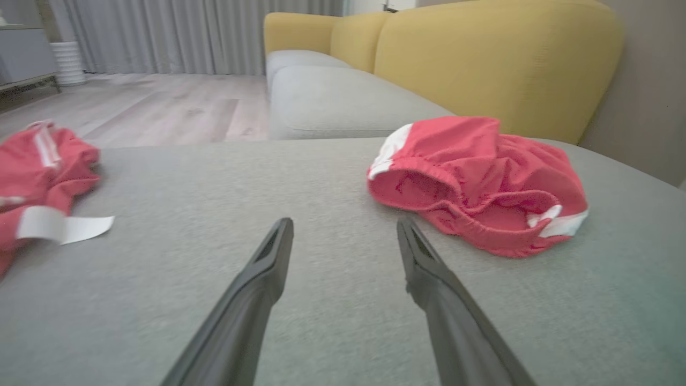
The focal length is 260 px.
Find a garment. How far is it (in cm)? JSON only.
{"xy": [489, 183], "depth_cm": 24.3}
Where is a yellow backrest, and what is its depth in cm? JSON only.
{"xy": [508, 60], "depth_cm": 68.8}
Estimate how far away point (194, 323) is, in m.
0.15
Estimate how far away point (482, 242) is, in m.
0.21
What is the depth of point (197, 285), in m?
0.17
